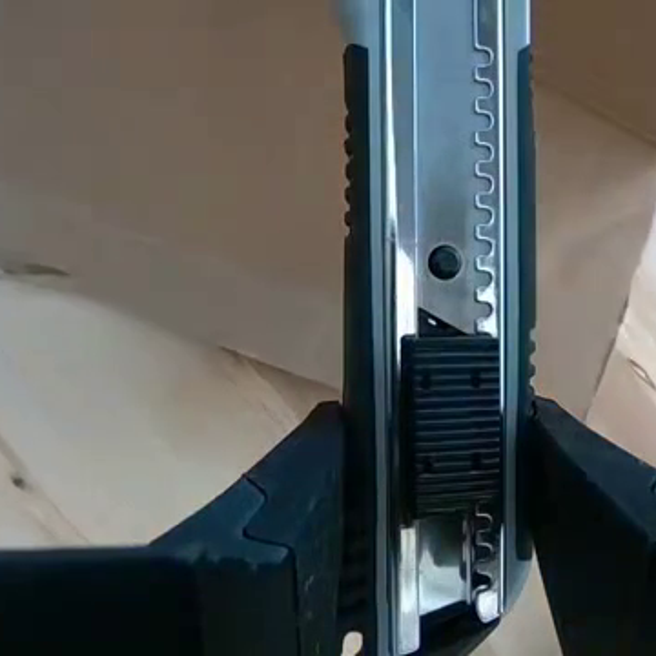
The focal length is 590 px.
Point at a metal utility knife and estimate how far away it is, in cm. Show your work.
Location: (441, 153)
Edge pixels: (346, 327), (532, 325)
Span in pixels = sqrt((532 - 346)^2 + (327 - 325)^2) = 186 px
Physical span ≈ 3.0 cm
Distance from the camera = focal length * physical span / span in pixels = 590 * 3.0 / 186 = 9.5 cm
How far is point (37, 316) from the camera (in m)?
0.212
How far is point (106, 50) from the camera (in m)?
0.215
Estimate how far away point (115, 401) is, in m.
0.219
